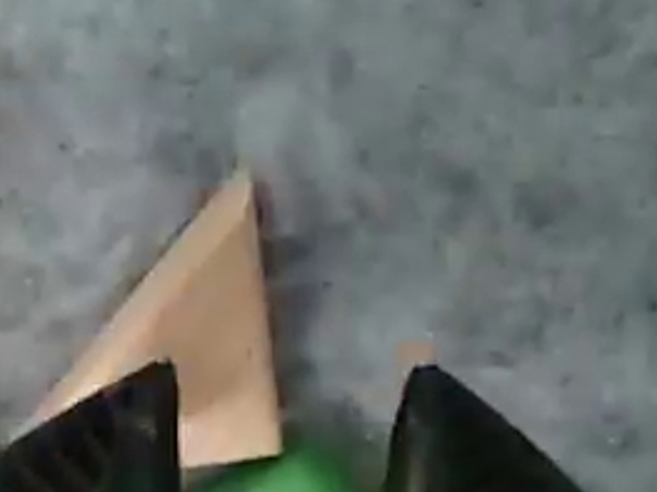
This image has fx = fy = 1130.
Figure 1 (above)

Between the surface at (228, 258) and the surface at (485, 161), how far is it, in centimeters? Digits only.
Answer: 3.0
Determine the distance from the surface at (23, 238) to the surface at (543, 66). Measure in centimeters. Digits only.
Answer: 6.0
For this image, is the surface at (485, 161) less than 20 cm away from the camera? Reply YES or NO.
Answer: YES
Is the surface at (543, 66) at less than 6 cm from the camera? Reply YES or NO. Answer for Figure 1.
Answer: NO
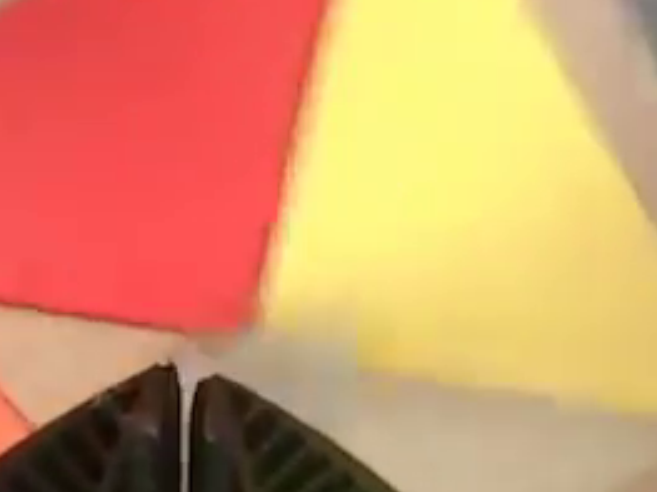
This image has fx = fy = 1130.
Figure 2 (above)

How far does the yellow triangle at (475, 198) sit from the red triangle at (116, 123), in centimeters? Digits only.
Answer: 4.3
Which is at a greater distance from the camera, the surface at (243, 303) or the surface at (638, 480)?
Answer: surface at (638, 480)
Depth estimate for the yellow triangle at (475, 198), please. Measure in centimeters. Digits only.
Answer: 13.6
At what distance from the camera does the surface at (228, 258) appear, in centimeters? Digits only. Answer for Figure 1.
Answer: 12.2
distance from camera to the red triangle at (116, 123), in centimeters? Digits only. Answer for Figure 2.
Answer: 12.6
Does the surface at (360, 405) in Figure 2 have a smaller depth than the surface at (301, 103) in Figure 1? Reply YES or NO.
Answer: NO
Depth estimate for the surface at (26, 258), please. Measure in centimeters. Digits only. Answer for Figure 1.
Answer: 12.8
